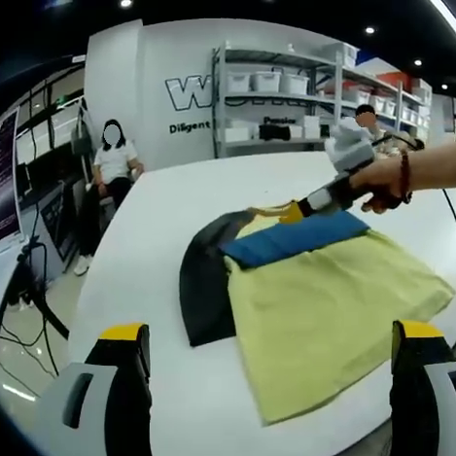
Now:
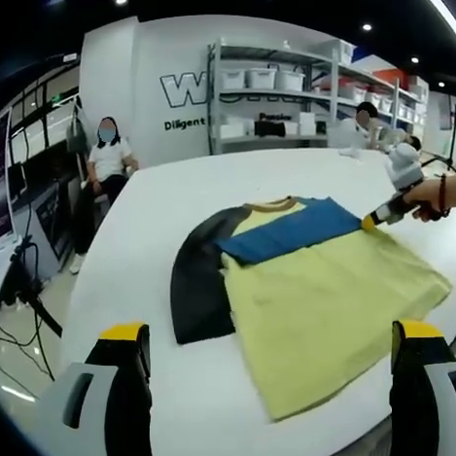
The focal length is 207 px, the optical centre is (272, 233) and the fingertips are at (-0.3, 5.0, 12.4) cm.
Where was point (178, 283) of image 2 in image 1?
[185, 286]
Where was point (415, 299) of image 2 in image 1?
[418, 305]
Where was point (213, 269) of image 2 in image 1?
[219, 272]
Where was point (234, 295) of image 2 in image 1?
[235, 299]
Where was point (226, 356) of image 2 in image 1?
[226, 359]
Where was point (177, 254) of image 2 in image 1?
[184, 256]
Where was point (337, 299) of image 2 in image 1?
[340, 304]
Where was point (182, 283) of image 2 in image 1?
[189, 286]
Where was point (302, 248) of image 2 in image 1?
[304, 252]
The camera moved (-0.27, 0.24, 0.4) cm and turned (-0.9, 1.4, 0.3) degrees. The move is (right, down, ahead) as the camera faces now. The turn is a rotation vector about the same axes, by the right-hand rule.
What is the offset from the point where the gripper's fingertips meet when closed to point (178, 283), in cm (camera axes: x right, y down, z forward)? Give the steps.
Same point in image 1: (185, 286)
Lens distortion: too large to triangulate
Depth by eye: about 26.5 cm
Right of the camera: about -13.3 cm
Down from the camera: about 7.1 cm
From the fingertips = (right, down, depth) - fingertips = (-13.3, 7.1, 26.5) - (-0.3, 5.0, 12.4) = (-13.0, 2.1, 14.1) cm
Between the fingers? no
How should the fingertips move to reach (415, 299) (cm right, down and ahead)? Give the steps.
Same point in image 1: (418, 305)
Lens distortion: too large to triangulate
Depth by eye: about 24.9 cm
Right of the camera: about 22.0 cm
Down from the camera: about 10.2 cm
From the fingertips = (right, down, depth) - fingertips = (22.0, 10.2, 24.9) - (-0.3, 5.0, 12.4) = (22.3, 5.2, 12.5) cm
Between the fingers? no
